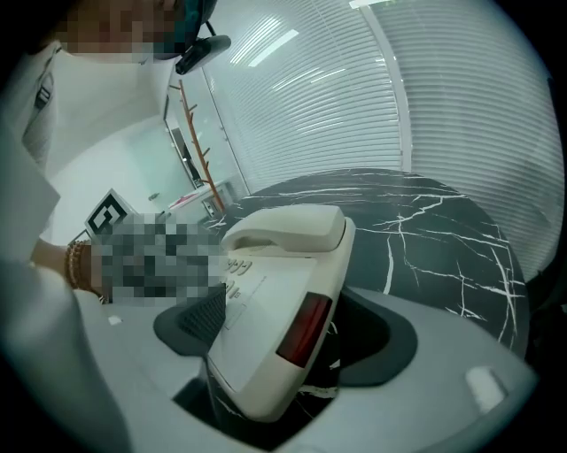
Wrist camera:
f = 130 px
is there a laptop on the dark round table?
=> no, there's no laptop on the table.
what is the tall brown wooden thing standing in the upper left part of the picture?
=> a coat rack
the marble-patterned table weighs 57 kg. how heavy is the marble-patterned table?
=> 57 kg
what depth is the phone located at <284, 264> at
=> It's roughly 3.8 inches from the lens.
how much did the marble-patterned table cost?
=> can't tell from the photo
